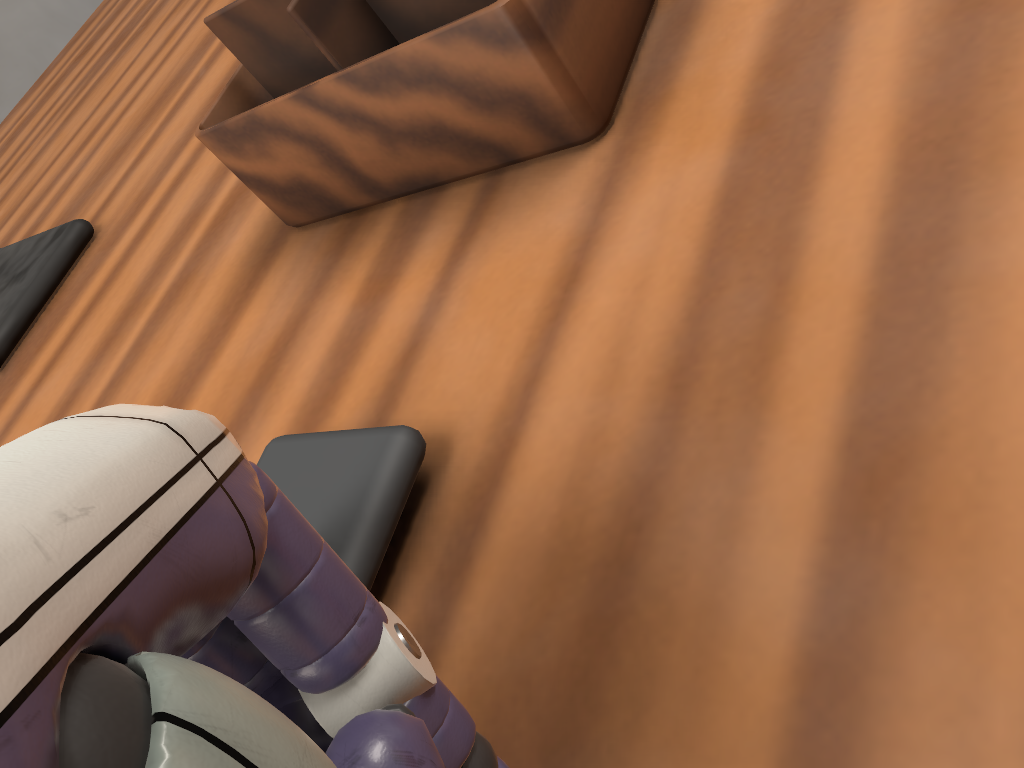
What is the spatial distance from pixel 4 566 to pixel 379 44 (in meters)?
0.292

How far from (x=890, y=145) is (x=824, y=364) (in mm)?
65

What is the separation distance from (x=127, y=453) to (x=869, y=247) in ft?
0.551

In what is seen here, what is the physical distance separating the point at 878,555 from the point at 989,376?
4.1 centimetres

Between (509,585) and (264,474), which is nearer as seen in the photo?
(264,474)

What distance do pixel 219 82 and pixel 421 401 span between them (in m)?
0.410

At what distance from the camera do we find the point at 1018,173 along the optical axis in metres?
0.201

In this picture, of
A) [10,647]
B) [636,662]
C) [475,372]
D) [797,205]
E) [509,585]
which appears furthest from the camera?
[475,372]

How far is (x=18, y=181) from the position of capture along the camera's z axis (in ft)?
2.498

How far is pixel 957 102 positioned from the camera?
8.79 inches

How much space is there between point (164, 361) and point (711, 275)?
24.9 centimetres

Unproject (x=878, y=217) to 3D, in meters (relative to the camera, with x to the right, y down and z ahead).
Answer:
(0.083, -0.038, 0.216)

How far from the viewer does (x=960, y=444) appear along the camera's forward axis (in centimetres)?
17.2

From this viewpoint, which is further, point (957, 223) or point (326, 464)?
point (326, 464)

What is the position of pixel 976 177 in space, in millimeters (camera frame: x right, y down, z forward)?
(101, -45, 207)

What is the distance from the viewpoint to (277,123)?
34.0cm

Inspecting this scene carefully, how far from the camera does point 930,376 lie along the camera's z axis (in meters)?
0.184

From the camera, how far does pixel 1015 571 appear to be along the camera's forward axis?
0.504 feet

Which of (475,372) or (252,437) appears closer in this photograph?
(475,372)

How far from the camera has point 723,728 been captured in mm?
166

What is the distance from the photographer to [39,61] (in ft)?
13.695

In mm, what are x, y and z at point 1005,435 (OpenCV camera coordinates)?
(87, 9, 168)

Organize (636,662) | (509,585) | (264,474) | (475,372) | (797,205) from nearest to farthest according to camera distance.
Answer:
(264,474) → (636,662) → (509,585) → (797,205) → (475,372)
